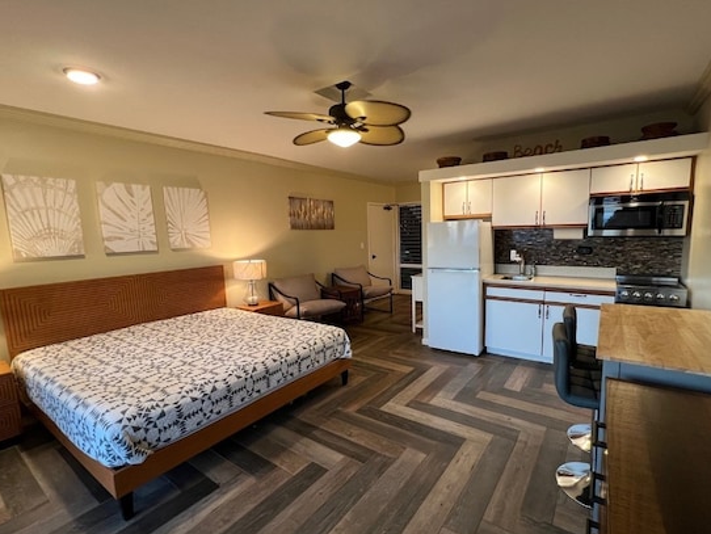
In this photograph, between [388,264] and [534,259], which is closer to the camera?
[534,259]

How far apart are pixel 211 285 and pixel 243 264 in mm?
431

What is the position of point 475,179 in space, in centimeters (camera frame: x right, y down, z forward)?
(138, -100, 399)

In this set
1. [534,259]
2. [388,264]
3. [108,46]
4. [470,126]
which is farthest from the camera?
[388,264]

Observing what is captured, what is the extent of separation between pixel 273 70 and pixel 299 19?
0.58 meters

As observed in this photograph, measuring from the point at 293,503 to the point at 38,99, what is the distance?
3.28 meters

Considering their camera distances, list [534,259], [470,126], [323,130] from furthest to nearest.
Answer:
[534,259] → [470,126] → [323,130]

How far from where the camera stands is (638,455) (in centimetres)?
99

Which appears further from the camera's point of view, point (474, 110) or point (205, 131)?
point (205, 131)

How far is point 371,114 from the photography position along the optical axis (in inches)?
86.8

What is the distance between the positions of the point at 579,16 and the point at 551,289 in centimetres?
247

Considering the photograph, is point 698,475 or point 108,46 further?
point 108,46

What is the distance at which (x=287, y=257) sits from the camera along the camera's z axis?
535 cm

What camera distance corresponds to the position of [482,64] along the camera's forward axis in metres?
2.18

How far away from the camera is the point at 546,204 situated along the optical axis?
3.62 metres

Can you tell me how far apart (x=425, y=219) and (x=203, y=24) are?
300 centimetres

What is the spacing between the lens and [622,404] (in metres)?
1.29

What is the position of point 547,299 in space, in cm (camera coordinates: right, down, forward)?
(197, 34, 351)

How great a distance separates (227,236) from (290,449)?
9.40 ft

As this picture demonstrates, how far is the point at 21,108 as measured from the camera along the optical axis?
2953mm

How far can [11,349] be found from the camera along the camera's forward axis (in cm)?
296

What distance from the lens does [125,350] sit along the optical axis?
9.48 ft

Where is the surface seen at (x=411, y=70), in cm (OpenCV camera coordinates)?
(36, -124, 226)
